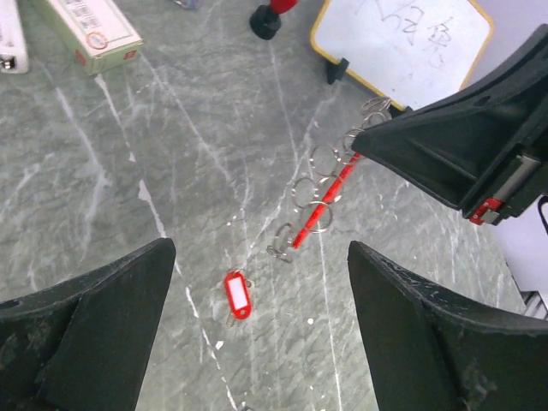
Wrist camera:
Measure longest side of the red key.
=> roughly 49 mm
